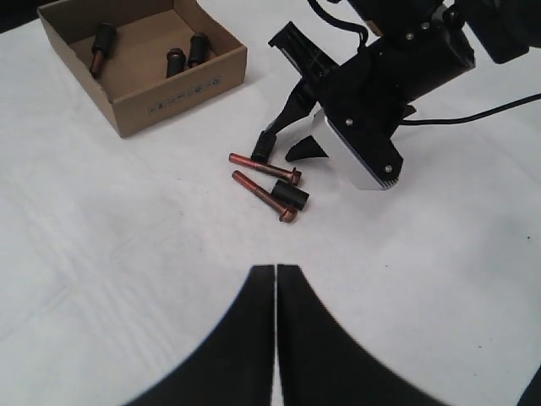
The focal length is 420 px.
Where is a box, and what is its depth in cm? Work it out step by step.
Location: (182, 92)
Edge pixels: (75, 76), (209, 15)
Apparent span = √((209 − 75)² + (76 − 15)²) = 147 px
Physical span ≈ 15.4 cm
Distance = focal length × physical span ÷ apparent span = 420 × 15.4 ÷ 147 = 44.0 cm
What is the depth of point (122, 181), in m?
0.391
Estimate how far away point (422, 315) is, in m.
0.367
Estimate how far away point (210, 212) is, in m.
0.388
